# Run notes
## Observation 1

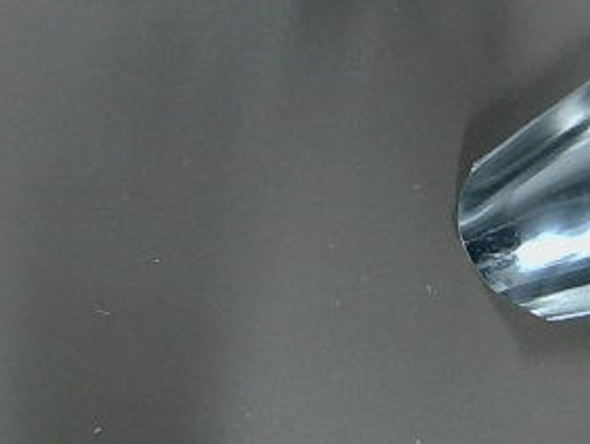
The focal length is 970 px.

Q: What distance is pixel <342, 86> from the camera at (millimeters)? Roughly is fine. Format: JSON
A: {"value_mm": 422}
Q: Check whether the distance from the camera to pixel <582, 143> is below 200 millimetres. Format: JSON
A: {"value": false}
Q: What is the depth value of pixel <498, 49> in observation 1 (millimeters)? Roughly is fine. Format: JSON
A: {"value_mm": 425}
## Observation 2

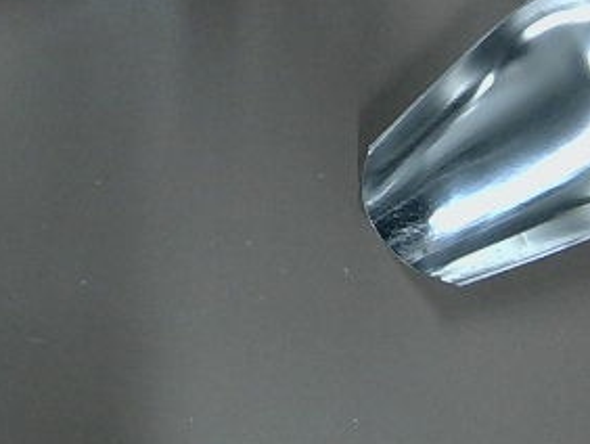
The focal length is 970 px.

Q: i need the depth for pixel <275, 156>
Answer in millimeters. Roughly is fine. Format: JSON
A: {"value_mm": 431}
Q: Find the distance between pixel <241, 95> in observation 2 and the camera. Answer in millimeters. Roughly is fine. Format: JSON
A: {"value_mm": 431}
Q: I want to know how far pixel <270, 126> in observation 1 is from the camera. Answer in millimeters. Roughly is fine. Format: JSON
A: {"value_mm": 420}
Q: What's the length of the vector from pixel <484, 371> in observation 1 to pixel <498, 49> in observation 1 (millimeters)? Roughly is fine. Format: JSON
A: {"value_mm": 136}
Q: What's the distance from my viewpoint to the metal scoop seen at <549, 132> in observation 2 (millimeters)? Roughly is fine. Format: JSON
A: {"value_mm": 414}
